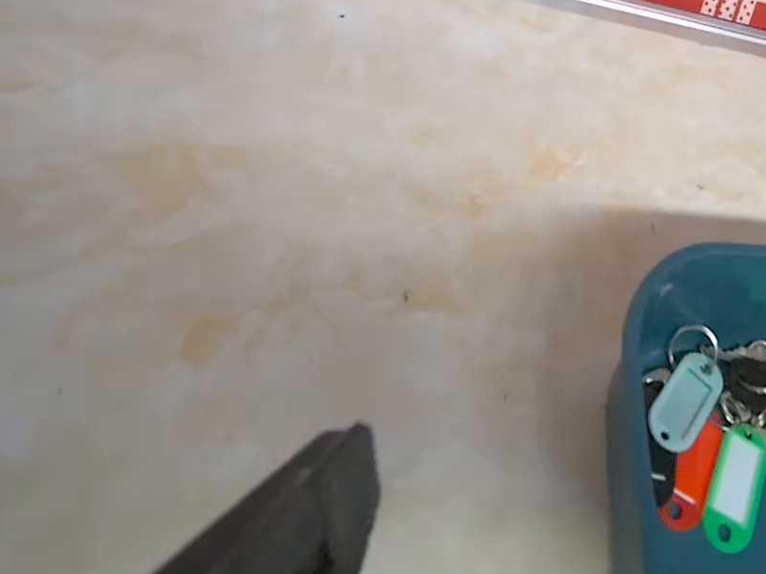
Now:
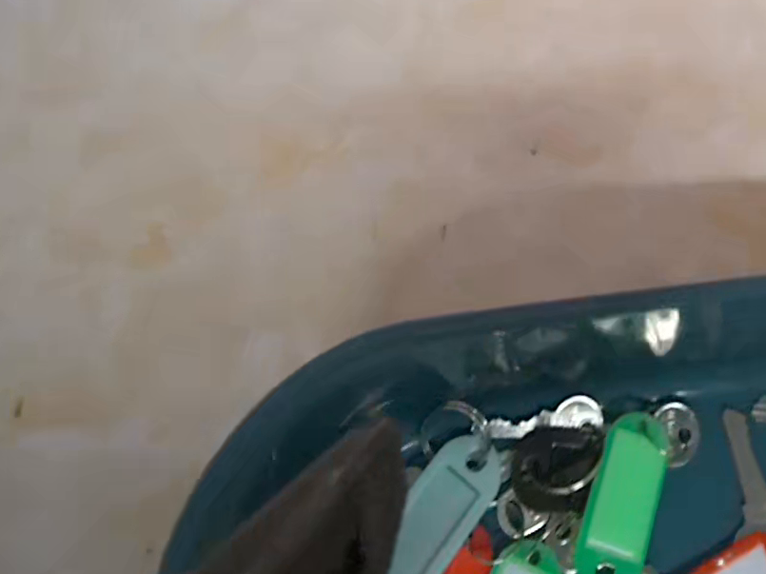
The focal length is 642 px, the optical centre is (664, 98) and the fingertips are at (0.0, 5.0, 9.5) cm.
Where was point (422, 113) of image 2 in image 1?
[626, 150]
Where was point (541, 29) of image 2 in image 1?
[693, 109]
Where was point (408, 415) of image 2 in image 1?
[656, 336]
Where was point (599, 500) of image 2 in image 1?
out of view
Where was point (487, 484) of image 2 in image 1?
[715, 385]
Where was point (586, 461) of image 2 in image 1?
out of view
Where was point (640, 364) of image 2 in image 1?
out of view
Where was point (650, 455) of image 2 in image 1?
out of view
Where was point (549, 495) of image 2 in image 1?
[756, 393]
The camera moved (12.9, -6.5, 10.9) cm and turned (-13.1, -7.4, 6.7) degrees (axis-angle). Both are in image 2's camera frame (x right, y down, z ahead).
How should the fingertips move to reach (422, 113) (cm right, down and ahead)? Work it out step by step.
In image 1: (626, 150)
Lens distortion: small
With the camera's turn undone = (626, 150) rotated by (13.1, 7.4, -6.7) degrees = (707, 2)
Shift in x = 707 − 422 = 285 px
Pixels from centre = 707 − 664 = 43 px
Depth = (focal length × move right − pixels from centre × move ahead) / shift = (642 × 12.9 − 43 × 10.9) / 285 = (8281.8 − 468.7) / 285 = 7813.1 / 285 = 27.4 cm
Right of the camera = (x − centre x) × depth / focal length = (422 − 664) × 27.4 / 642 = -10.3 cm
Down from the camera = (y − centre y) × depth / focal length = (113 − 98) × 27.4 / 642 = 0.6 cm
Offset = (right, down, depth) − fingertips = (-10.3, 0.6, 27.4) − (0.0, 5.0, 9.5) = (-10.3, -4.4, 17.9) cm
Would the fingertips close on that exact spot? no
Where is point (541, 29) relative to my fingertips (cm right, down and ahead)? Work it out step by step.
In image 1: (693, 109)
Lens distortion: small
With the camera's turn undone = (693, 109) rotated by (13.1, 7.4, -6.7) degrees = (771, -49)
Shift in x = 771 − 541 = 230 px
Pixels from centre = 771 − 664 = 107 px
Depth = (focal length × move right − pixels from centre × move ahead) / shift = (642 × 12.9 − 107 × 10.9) / 230 = (8281.8 − 1166.3) / 230 = 7115.5 / 230 = 30.9 cm
Right of the camera ≈ -5.9 cm
Down from the camera ≈ -3.1 cm
Offset = (right, down, depth) − fingertips = (-5.9, -3.1, 30.9) − (0.0, 5.0, 9.5) = (-5.9, -8.1, 21.4) cm
Would the fingertips close on that exact spot? no
